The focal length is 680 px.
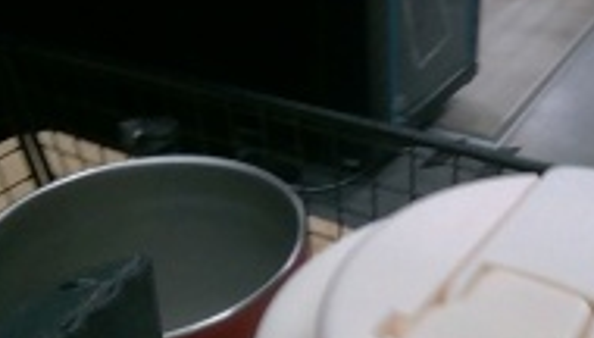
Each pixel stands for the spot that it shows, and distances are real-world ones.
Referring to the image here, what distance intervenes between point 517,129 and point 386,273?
1795 millimetres

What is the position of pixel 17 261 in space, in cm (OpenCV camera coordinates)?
(-7.5, 2.6, 20.5)

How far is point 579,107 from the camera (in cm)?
187.0

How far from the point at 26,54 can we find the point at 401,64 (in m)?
1.391

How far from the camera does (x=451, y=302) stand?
0.093m

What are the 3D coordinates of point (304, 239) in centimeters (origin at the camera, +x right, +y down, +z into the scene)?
(0.3, 1.9, 18.3)

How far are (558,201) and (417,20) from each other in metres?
1.533

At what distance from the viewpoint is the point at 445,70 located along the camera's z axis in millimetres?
1796

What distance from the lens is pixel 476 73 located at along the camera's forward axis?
77.44 inches

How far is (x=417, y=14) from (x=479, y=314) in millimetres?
1552

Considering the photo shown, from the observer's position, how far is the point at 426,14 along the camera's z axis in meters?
1.612

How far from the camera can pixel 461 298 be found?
0.306 feet

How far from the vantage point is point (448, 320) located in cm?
9.0

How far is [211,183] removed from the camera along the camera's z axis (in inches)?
8.72

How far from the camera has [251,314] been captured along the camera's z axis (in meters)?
0.161

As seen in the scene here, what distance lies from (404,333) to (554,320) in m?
0.021

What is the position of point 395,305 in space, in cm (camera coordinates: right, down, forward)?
(1.4, 2.0, 9.7)
